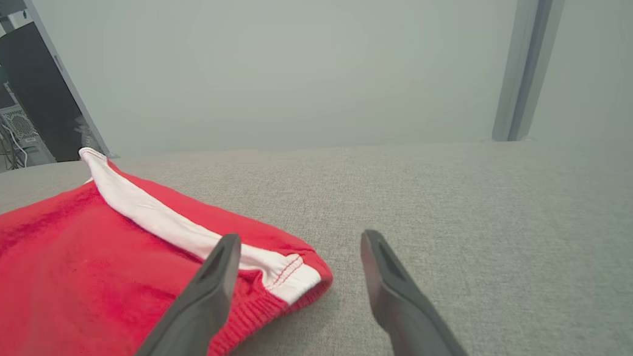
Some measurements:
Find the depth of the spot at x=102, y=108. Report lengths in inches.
27.2
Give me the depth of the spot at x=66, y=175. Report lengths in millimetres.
388
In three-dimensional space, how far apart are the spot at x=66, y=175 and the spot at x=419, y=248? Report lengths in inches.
18.0
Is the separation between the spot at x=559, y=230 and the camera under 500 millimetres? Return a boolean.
true
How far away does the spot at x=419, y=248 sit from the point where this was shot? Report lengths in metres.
0.191
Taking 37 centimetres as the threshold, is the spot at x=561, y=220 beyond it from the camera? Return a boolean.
false
